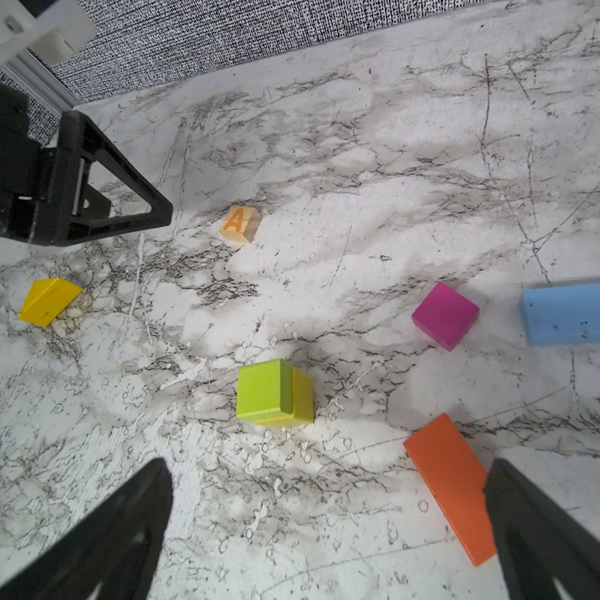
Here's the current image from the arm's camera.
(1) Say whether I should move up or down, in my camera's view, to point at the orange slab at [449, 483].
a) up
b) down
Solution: b)
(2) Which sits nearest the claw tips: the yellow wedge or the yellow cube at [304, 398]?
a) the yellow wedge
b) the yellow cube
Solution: b)
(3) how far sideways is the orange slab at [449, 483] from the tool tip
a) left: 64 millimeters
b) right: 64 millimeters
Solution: b)
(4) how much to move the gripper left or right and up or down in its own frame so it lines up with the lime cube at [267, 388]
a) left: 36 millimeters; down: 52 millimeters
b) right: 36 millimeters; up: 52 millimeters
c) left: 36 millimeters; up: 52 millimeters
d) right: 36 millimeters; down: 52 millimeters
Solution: a)
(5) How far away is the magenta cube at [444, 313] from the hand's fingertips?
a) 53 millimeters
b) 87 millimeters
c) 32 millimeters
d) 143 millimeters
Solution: d)
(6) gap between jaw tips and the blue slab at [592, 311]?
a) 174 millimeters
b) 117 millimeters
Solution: a)
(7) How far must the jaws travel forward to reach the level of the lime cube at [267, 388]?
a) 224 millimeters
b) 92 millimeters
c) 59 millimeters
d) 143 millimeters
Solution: b)
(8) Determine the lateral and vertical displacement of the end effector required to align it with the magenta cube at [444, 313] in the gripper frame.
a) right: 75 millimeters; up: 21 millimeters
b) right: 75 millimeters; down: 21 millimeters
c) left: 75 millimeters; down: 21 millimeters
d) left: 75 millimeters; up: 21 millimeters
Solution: b)
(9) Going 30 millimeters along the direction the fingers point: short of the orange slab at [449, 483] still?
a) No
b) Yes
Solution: b)
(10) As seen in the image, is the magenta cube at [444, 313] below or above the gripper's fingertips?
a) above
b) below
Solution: a)
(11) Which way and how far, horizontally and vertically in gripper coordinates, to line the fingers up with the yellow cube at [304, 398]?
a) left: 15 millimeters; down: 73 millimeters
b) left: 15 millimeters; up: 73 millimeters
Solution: a)
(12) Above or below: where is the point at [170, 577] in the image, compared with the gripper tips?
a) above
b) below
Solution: b)
